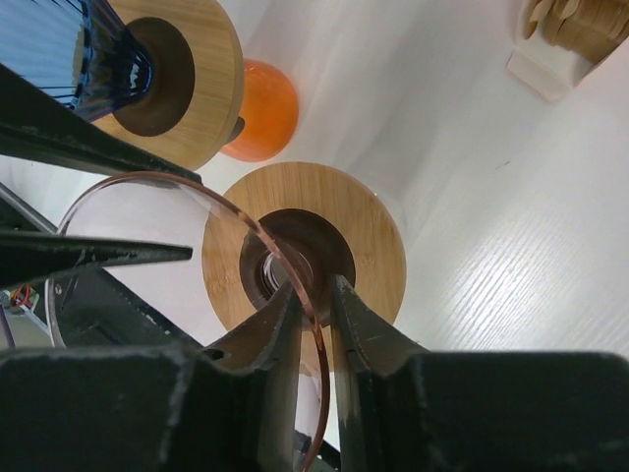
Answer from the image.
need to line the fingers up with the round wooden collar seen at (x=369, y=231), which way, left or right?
Right
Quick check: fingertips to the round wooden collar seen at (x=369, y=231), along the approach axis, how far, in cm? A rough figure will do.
5 cm
